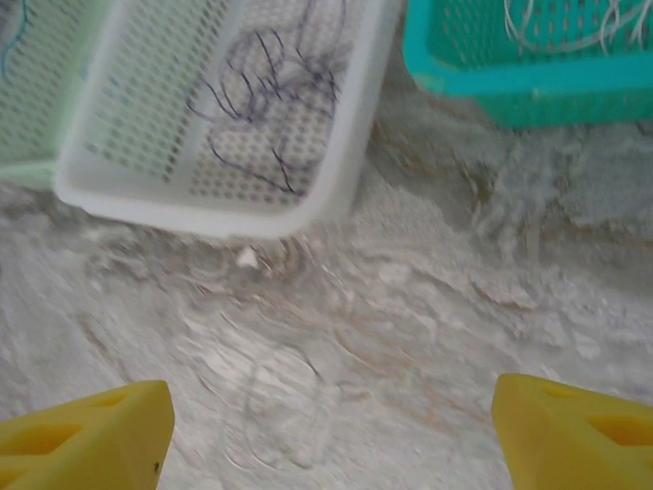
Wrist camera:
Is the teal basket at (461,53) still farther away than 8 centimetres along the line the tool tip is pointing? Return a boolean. true
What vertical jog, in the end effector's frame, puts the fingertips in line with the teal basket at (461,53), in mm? 75 millimetres up
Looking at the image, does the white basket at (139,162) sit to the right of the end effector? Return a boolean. false
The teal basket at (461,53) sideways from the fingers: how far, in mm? 81 millimetres to the right
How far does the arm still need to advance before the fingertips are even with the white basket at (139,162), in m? 0.298 metres
